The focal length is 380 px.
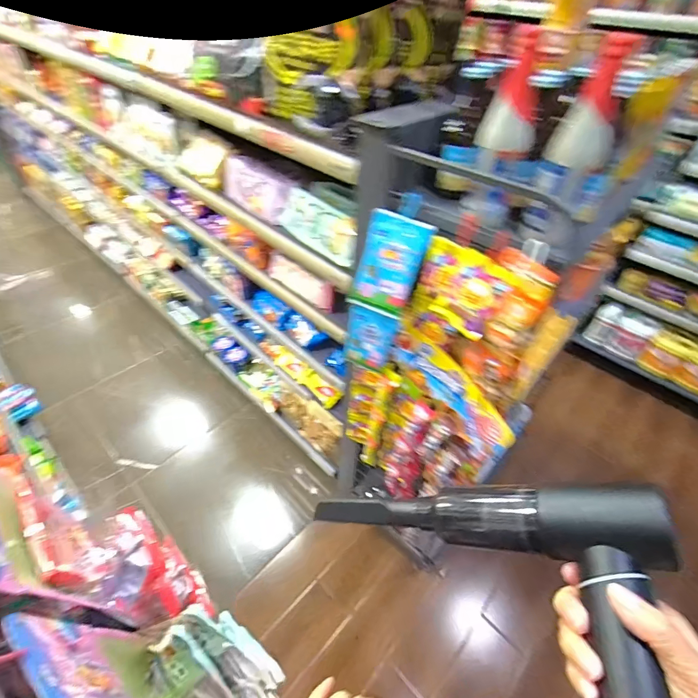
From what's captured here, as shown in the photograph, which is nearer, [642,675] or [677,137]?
[642,675]

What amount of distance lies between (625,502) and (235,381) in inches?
61.87

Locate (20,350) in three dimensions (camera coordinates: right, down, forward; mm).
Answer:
(-1458, 6, 1680)

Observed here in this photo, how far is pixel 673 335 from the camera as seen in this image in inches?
64.37

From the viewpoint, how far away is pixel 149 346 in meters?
2.142

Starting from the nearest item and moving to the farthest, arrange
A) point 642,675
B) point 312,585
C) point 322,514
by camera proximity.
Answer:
point 642,675
point 322,514
point 312,585

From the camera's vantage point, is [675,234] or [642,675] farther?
[675,234]

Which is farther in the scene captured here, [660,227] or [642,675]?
[660,227]

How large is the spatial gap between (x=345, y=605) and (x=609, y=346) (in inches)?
66.58

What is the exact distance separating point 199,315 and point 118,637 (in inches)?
54.12

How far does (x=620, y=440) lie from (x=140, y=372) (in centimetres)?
221.1

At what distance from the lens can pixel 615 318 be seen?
5.846 feet

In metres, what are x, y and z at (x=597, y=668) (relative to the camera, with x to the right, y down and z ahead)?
(0.158, 0.203, 0.241)

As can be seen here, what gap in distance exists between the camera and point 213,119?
35.23 inches

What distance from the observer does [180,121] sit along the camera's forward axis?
1.075m

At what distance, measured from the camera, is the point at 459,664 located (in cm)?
116.5

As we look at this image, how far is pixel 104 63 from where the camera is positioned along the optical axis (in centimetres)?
116.0

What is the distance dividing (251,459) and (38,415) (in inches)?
32.76

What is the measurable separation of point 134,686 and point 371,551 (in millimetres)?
915

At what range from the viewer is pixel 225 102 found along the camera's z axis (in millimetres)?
817

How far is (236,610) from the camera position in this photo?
3.969 feet

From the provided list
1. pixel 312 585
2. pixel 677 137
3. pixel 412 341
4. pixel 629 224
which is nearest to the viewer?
pixel 412 341

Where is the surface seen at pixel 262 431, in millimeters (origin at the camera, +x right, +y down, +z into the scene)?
(-395, 378, 1724)
